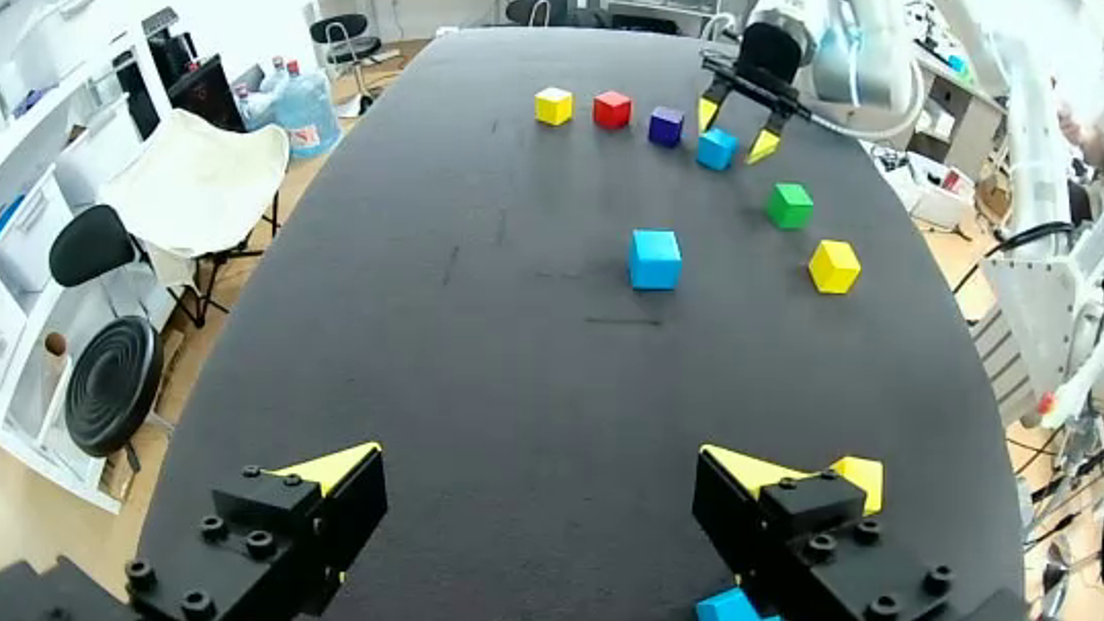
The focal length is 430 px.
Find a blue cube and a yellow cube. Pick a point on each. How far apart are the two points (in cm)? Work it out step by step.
Blue cube: pixel (652, 259), depth ≈ 28.1 cm
Yellow cube: pixel (834, 265), depth ≈ 27.5 cm
Offset in the image plane ≈ 15.2 cm
Depth offset = 28.1 − 27.5 = 0.6 cm
Total distance = √(offset in the image plane² + depth offset²) = √(15.2² + 0.6²) = 15.2 cm
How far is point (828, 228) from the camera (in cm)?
34.6
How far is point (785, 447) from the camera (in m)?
0.220
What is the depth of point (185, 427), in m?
0.226
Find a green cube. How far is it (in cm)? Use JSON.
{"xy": [789, 203], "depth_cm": 32.2}
